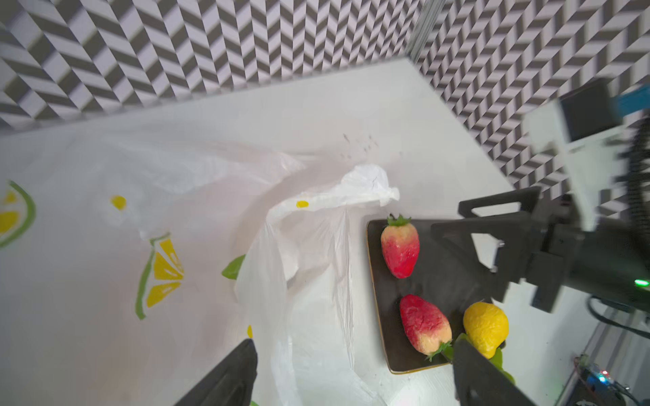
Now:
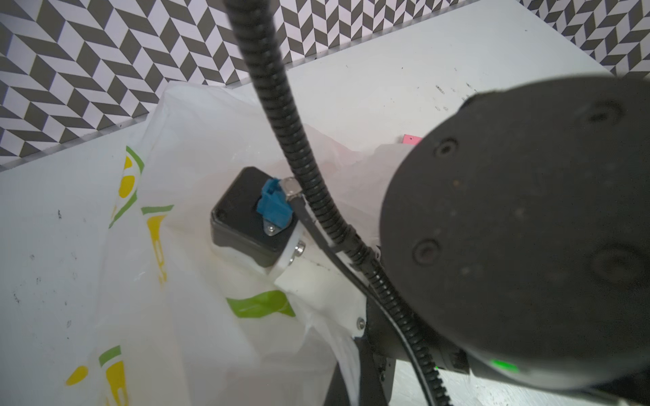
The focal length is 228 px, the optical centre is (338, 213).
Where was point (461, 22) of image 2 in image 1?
[369, 82]
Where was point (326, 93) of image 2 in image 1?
[243, 131]
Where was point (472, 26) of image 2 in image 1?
[378, 86]
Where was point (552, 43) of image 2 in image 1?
[434, 110]
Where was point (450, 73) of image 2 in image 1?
[356, 126]
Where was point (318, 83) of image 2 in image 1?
[236, 120]
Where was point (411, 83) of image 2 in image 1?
[322, 131]
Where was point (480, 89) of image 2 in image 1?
[377, 143]
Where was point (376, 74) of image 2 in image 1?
[292, 119]
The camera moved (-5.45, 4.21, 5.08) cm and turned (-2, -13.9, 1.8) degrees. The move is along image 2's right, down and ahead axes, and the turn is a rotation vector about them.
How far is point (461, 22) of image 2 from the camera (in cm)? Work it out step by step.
Match in image 1: (369, 82)
Lens distortion: small, but non-square pixels can throw off triangulation
Depth by eye: about 47.6 cm
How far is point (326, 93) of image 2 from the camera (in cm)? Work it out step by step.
Match in image 1: (243, 131)
Lens distortion: small, but non-square pixels can throw off triangulation
Depth by eye: about 38.9 cm
